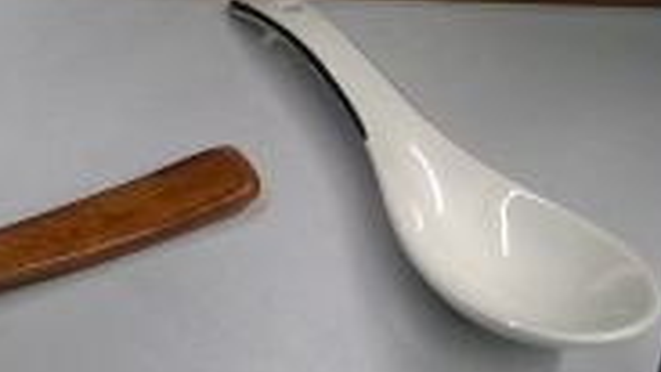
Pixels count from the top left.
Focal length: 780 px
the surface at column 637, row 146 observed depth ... 8.6 inches
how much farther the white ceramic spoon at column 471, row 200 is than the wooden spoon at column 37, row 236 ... 1.1 inches
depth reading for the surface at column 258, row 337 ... 5.9 inches
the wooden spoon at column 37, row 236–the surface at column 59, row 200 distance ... 0.6 inches
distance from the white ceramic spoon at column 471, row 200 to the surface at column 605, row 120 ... 2.7 inches
